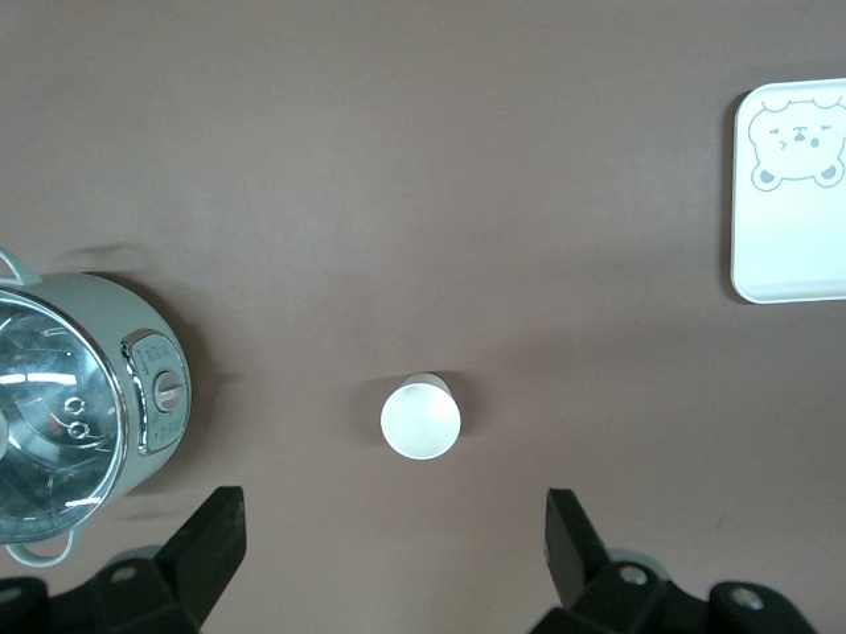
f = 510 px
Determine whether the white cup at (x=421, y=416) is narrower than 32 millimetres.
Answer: no
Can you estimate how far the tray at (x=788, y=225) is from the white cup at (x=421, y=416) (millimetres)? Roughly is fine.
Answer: 432 millimetres
